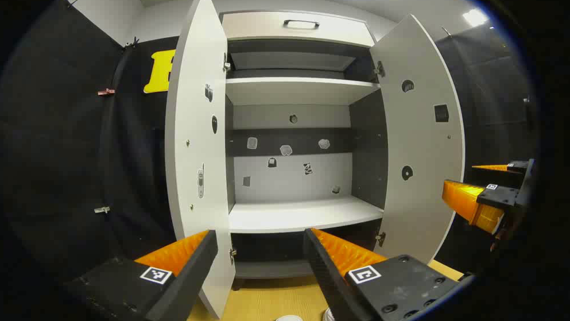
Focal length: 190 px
the tall white shoe cabinet seen at <295, 108> further than 40 inches from cam
Answer yes or no. -> no
pixel <144, 46> further than 20 inches from cam
Answer yes or no. -> yes
pixel <173, 132> further than 5 inches from cam
Answer yes or no. -> yes
